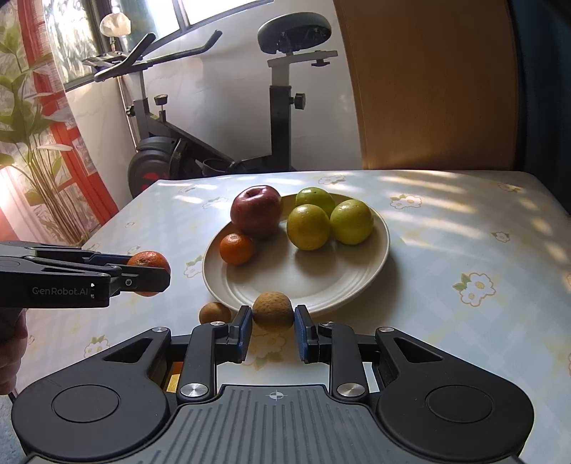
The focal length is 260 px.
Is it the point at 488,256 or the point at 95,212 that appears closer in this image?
the point at 488,256

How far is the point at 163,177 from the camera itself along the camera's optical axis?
3.429 feet

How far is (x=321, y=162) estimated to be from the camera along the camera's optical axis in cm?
110.4

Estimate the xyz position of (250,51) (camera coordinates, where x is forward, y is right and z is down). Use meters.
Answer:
(0.864, -0.092, -0.799)

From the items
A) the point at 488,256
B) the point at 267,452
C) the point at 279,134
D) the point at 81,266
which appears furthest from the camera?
the point at 279,134

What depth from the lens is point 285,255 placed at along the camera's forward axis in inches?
11.61

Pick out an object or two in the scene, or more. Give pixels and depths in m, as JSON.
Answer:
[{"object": "small brown round fruit", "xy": [273, 309], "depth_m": 0.139}, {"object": "wooden panel", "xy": [428, 85], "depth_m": 0.319}, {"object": "red apple", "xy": [255, 210], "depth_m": 0.291}, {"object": "exercise bike", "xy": [191, 142], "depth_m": 0.913}]

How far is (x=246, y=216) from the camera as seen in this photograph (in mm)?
293

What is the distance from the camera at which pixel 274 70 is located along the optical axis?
65.8 cm

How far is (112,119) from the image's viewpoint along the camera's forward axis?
1.09 m

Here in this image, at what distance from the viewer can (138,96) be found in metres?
0.83

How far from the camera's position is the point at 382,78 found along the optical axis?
34.4cm

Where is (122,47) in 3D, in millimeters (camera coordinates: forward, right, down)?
(1033, -883, -1180)

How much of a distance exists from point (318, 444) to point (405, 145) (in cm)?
48.5

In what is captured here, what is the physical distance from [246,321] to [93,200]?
932 millimetres

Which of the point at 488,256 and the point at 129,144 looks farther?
the point at 129,144

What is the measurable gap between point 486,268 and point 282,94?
28.13 inches

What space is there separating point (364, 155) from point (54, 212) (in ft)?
2.95
